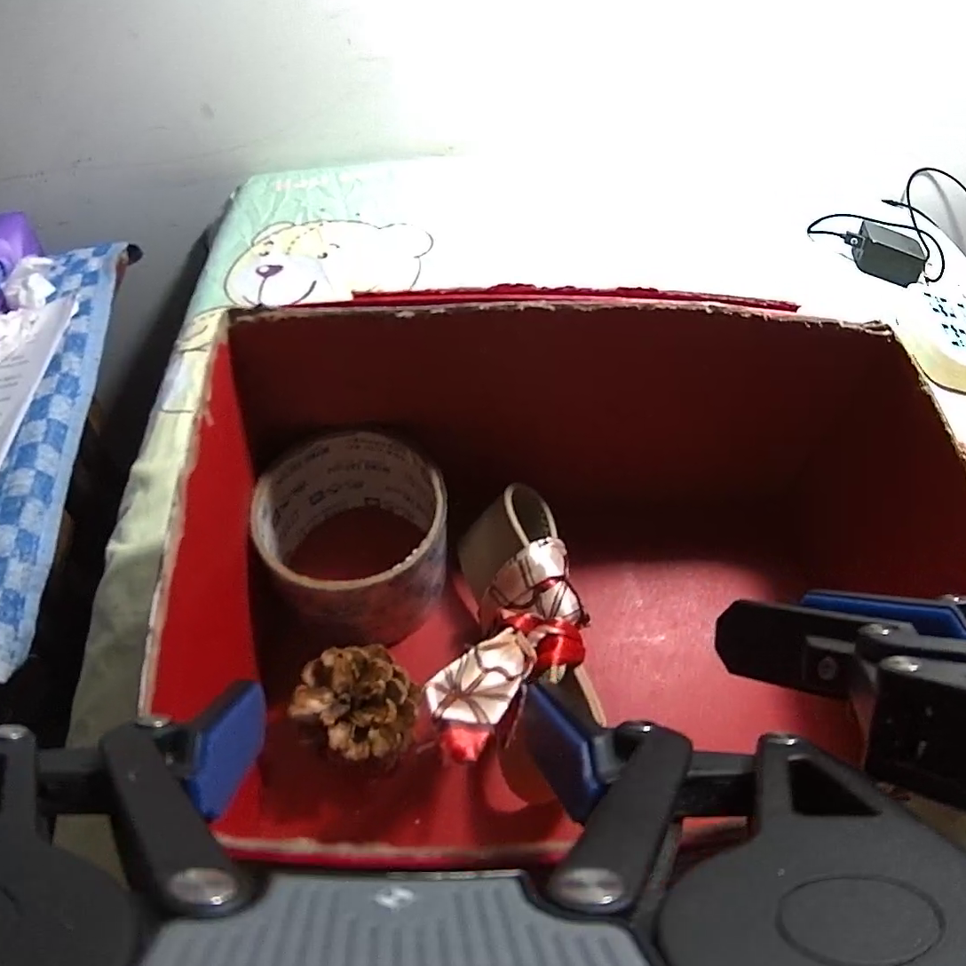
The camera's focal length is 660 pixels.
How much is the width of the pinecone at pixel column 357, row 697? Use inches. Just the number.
2.0
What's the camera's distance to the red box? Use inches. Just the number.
11.9
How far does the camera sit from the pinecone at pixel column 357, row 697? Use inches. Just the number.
9.7
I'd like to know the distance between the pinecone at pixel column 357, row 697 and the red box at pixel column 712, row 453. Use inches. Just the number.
8.2
